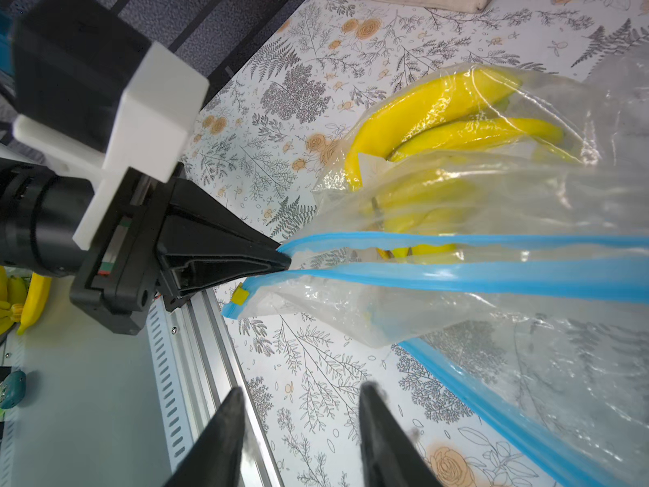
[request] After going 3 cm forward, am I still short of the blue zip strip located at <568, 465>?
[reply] Yes
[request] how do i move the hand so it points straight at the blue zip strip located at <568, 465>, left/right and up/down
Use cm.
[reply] 18.5 cm right and 12.2 cm down
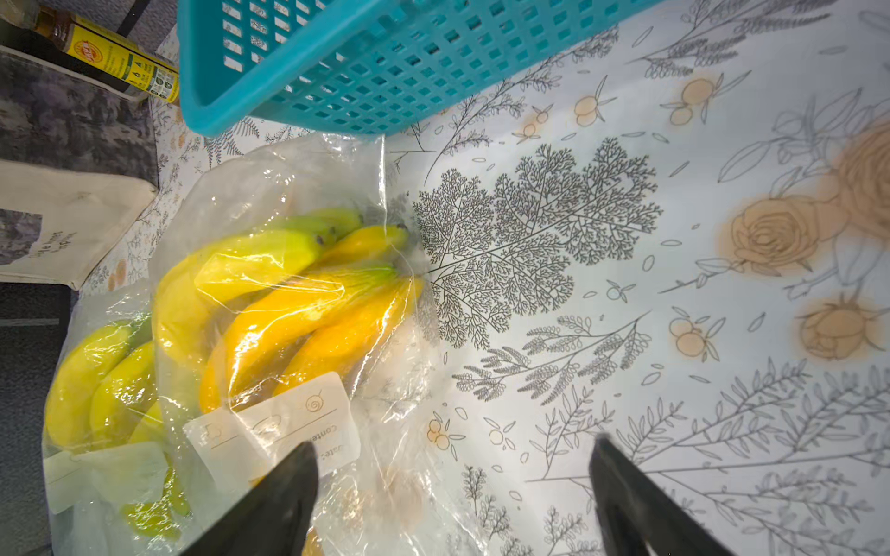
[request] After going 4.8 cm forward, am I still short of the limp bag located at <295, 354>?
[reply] Yes
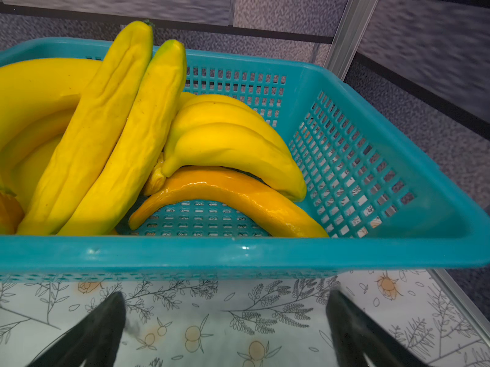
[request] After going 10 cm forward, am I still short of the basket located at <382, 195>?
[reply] No
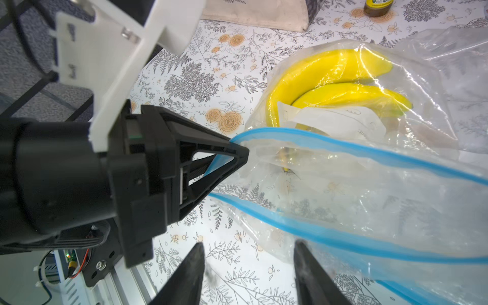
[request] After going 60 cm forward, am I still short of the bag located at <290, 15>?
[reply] No
